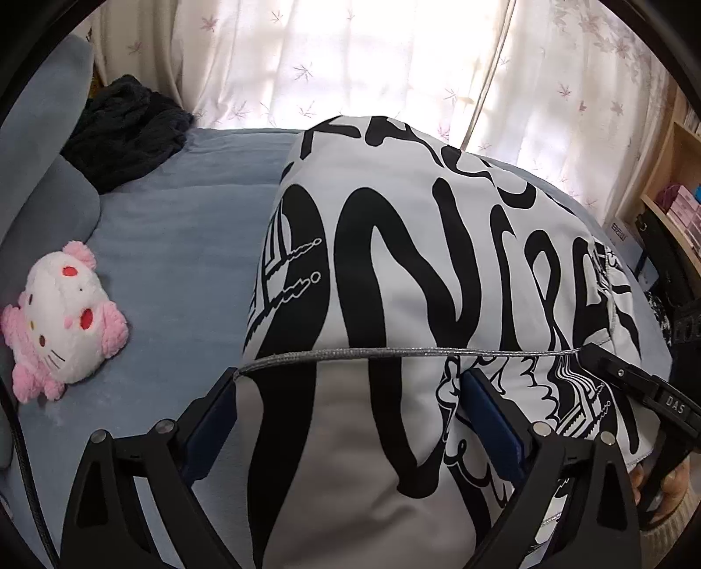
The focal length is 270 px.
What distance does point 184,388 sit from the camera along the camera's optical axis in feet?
0.76

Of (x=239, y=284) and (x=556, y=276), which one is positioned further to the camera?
(x=239, y=284)

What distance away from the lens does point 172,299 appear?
0.29 m

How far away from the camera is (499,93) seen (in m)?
0.60

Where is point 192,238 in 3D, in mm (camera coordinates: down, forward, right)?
(-91, 354, -238)

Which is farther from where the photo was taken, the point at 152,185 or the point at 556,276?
the point at 152,185

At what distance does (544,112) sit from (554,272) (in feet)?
3.19

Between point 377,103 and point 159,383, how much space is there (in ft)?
2.99

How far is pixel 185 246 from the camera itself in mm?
344

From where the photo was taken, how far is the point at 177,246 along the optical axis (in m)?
0.34

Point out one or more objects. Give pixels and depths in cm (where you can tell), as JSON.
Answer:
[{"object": "wooden shelf", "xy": [675, 175]}, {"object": "grey-blue cushion", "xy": [48, 178]}, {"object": "blue blanket", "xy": [175, 245], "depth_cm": 34.3}]

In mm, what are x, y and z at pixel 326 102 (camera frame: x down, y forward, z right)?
(-628, 695, -74)

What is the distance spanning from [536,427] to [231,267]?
0.35 meters

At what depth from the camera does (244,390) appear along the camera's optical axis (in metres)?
0.08

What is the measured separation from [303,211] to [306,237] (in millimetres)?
14

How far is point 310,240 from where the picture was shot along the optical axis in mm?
99

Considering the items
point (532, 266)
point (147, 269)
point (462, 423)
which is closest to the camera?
point (462, 423)

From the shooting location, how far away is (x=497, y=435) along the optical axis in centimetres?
7.2
